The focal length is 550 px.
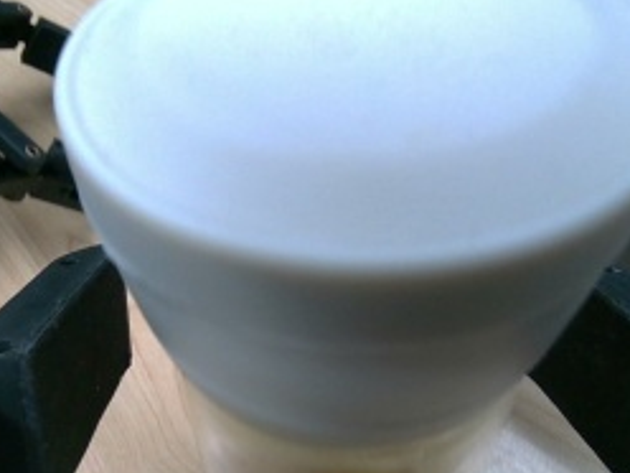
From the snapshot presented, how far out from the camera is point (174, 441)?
0.144m

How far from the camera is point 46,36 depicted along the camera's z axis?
0.222 metres

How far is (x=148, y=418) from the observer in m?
0.148

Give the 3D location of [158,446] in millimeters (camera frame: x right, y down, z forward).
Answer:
(-41, 55, 143)

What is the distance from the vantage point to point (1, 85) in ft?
0.828

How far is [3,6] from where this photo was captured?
0.200 m

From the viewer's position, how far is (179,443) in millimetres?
143

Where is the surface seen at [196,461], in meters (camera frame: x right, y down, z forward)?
(-0.031, 0.058, 0.140)

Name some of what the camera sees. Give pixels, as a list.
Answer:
- wide white lid [377, 164]

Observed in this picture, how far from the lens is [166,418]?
0.485 ft

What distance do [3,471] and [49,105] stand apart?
21.9 centimetres

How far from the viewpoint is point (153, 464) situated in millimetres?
140
